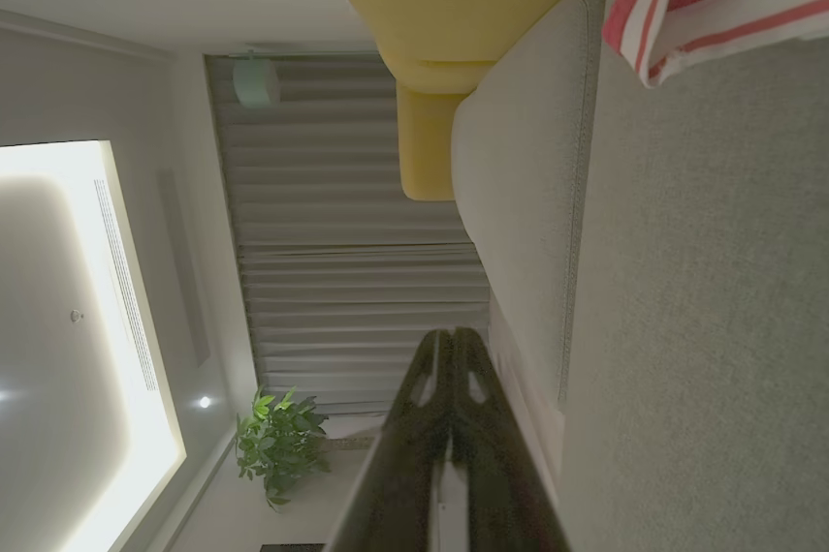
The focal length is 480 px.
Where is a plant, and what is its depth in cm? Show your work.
Location: (279, 435)
Edges: (280, 401), (283, 504)
Span in the image = √((283 − 280)² + (504 − 401)²) = 103 px
Real span ≈ 70.5 cm
Distance = focal length × real span ÷ span in the image = 480 × 70.5 ÷ 103 = 328.5 cm
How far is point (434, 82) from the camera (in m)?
1.882
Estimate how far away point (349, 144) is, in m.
3.447
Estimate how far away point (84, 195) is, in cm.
258.8
